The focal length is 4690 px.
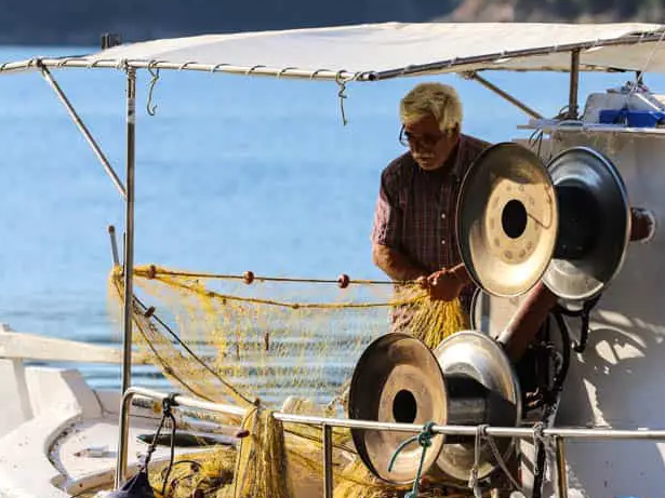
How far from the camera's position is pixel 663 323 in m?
20.0

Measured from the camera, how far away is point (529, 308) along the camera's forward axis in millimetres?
20197

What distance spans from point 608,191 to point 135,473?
3333mm

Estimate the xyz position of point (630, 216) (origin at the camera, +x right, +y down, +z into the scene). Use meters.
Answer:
(1.24, -0.13, 19.46)

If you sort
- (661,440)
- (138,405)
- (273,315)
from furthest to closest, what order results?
(138,405)
(273,315)
(661,440)

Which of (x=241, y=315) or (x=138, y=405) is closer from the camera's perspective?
(x=241, y=315)

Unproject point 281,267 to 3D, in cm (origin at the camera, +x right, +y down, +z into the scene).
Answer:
(-75, 27, 6882)

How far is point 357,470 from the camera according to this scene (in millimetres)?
21482

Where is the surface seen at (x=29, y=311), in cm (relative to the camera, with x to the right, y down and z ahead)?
(-386, 80, 5990)

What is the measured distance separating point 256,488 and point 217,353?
4.12 meters

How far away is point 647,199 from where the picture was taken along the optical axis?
2016 cm

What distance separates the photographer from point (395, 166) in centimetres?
2150

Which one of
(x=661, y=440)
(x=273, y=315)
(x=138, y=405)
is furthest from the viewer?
(x=138, y=405)

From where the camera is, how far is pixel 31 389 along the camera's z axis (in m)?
28.1

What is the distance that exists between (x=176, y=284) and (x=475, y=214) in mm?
4124

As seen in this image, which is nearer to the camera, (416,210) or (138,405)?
(416,210)

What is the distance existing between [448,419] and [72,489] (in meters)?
4.33

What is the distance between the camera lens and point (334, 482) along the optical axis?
21873 mm

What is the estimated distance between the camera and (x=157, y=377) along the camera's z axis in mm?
45573

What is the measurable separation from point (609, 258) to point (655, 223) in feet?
2.19

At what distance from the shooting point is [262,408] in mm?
19985

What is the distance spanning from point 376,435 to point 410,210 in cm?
186

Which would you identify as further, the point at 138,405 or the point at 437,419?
the point at 138,405
